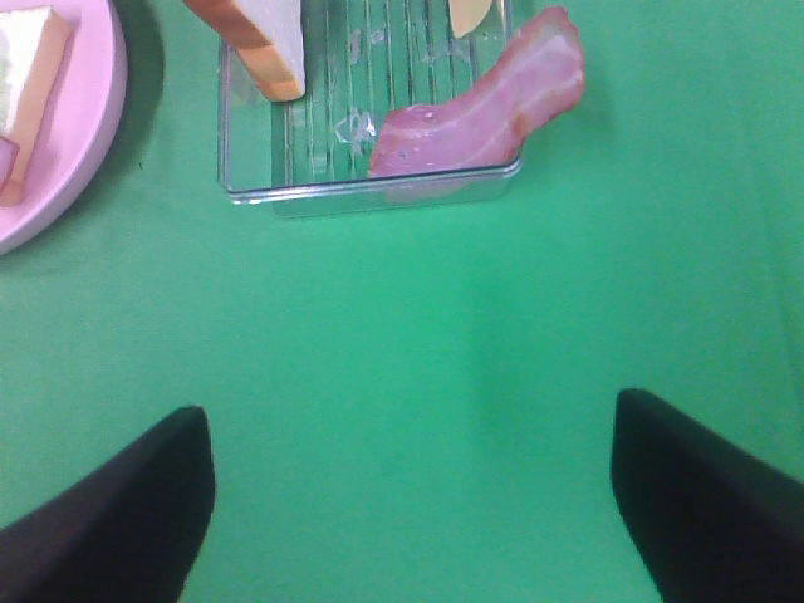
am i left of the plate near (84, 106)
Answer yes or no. no
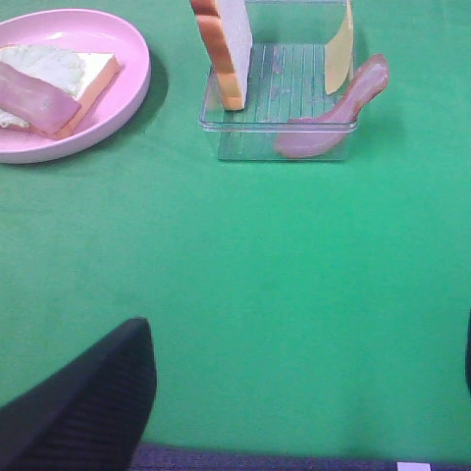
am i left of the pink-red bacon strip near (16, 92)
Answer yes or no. no
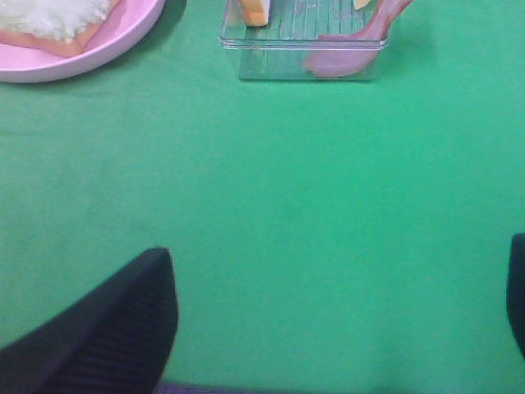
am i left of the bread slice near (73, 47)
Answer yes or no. no
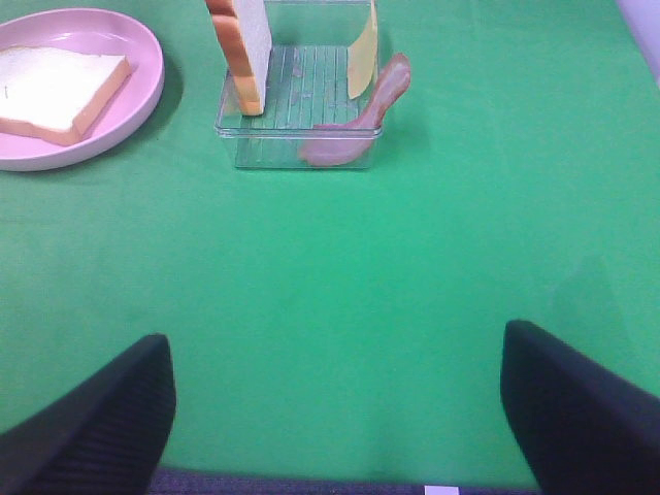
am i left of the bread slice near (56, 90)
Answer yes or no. no
